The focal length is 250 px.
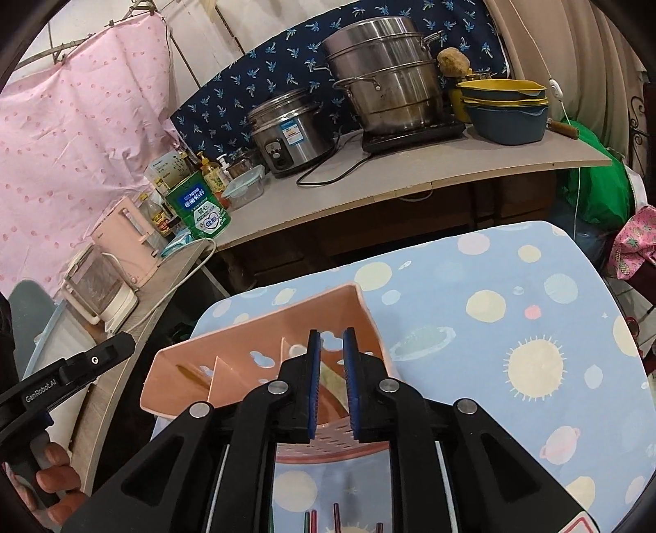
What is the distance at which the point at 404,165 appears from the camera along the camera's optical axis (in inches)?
20.24

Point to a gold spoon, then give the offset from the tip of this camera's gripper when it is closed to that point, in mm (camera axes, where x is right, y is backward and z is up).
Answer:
(193, 374), offset (-124, -63, -53)

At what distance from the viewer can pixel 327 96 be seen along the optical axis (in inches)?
32.08

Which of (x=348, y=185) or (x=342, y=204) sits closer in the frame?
(x=342, y=204)

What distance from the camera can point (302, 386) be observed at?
0.082 meters

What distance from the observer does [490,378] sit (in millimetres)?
187

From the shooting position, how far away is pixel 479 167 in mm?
397

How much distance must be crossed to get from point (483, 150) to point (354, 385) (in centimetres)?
58.7

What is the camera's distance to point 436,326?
10.07 inches

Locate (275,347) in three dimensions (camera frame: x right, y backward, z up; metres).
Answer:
(-0.038, -0.172, -0.050)

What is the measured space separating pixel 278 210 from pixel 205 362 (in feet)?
1.561

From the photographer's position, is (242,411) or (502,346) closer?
(242,411)

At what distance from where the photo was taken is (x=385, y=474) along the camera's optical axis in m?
0.165

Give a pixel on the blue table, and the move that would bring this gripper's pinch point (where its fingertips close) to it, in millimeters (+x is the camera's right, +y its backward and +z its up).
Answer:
(533,311), offset (218, -77, -3)

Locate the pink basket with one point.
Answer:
[263,328]

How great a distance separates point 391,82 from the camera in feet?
1.509

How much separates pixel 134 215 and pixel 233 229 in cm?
32.0

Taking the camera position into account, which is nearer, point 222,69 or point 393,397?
point 393,397

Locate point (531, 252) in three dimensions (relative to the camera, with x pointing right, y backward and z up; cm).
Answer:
(26.8, -25.8, 3.1)

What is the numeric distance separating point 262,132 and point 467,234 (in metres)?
0.664
